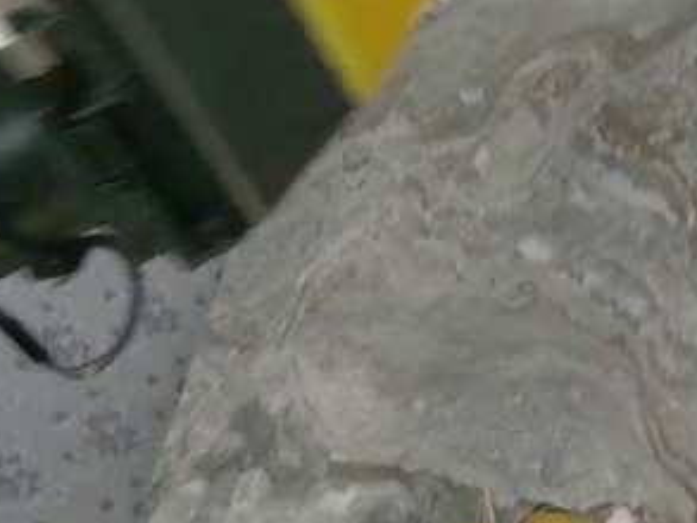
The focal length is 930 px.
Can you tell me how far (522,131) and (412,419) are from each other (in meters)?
0.191

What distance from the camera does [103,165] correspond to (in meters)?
0.217

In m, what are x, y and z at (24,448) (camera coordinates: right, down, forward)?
(-0.261, 0.152, 0.818)

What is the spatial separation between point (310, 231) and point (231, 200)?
1.853 feet

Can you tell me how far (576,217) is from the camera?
50.0 cm

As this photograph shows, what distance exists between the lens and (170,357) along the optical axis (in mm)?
902

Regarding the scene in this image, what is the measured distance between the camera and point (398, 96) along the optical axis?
0.755 metres

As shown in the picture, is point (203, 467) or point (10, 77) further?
point (203, 467)

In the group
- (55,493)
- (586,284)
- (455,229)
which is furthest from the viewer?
(55,493)

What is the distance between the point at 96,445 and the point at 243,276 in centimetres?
19.0

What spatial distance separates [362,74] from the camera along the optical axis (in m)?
0.217

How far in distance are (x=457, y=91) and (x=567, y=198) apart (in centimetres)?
19.1

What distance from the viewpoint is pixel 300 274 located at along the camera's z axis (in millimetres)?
760

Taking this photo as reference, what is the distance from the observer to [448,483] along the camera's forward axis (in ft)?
1.632

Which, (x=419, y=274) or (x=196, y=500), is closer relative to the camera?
(x=419, y=274)

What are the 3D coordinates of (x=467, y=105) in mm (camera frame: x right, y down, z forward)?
(85, -111, 654)

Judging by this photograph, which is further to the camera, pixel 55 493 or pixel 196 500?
pixel 55 493

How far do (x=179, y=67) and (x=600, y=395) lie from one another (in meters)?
0.296

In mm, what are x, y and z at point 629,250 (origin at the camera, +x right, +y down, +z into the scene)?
(141, -5, 454)

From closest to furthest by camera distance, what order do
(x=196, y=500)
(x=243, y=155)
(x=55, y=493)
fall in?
(x=243, y=155) → (x=196, y=500) → (x=55, y=493)

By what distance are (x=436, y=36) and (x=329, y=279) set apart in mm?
214

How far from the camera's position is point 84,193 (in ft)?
0.730

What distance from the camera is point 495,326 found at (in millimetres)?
520
